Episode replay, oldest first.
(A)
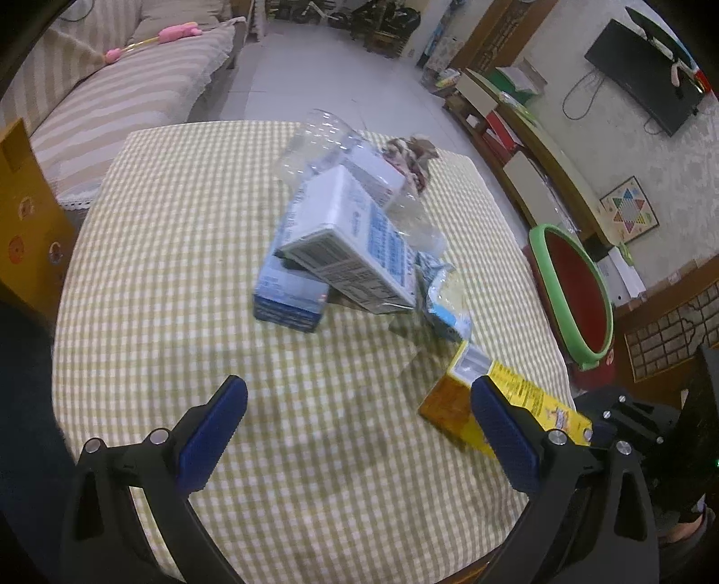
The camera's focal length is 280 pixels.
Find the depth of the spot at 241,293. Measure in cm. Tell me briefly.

About 19.6 centimeters from the camera.

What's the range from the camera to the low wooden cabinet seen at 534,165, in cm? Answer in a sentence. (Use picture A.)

I'd say 109.2 centimeters.

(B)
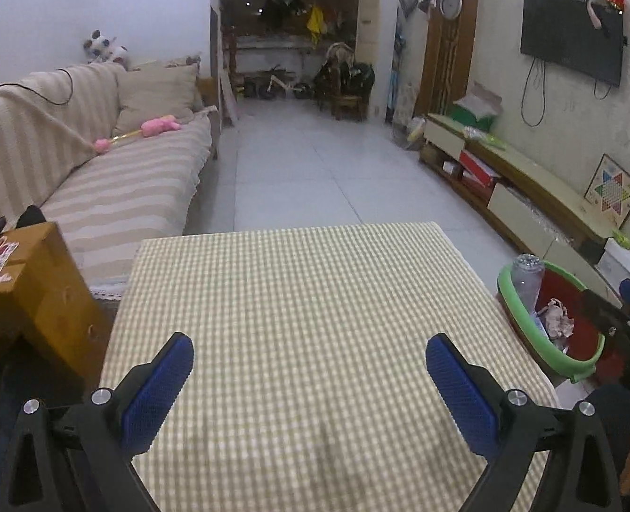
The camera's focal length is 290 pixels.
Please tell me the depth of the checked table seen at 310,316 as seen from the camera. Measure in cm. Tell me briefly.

Around 36.3 centimeters.

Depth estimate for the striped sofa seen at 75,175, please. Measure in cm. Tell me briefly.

85.1 centimeters or so.

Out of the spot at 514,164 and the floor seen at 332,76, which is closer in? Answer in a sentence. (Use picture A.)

That's the spot at 514,164.

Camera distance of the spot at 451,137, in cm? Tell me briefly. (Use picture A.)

141.9 centimeters or so.

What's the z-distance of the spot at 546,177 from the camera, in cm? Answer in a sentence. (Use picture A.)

The depth is 106.3 centimeters.

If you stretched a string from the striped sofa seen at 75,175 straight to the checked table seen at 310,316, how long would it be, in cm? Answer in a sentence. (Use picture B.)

I get 116.3 centimeters.

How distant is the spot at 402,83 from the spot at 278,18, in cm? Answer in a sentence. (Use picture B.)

My estimate is 226.1 centimeters.

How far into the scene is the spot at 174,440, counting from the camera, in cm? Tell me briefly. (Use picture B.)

Approximately 22.0 centimeters.

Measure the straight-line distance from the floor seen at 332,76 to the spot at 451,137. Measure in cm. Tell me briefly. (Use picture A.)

Close to 90.0 centimeters.

